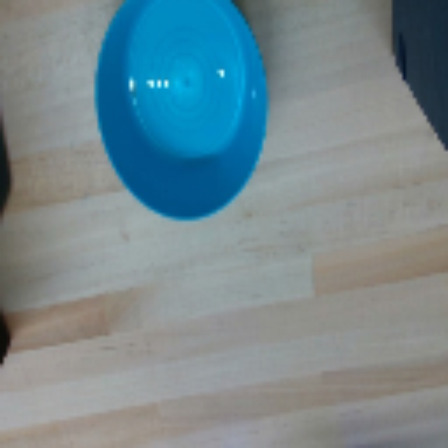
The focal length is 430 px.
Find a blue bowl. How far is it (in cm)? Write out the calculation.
Location: (183, 92)
Endpoints: (99, 110), (264, 110)
Apparent size = 264 - 99 = 165 px
Actual size ~ 12.8 cm
Depth = focal length * actual size / apparent size = 430 * 12.8 / 165 = 33.4 cm
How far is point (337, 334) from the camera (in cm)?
42.5
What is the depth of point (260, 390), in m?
0.449
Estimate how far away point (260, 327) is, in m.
0.422
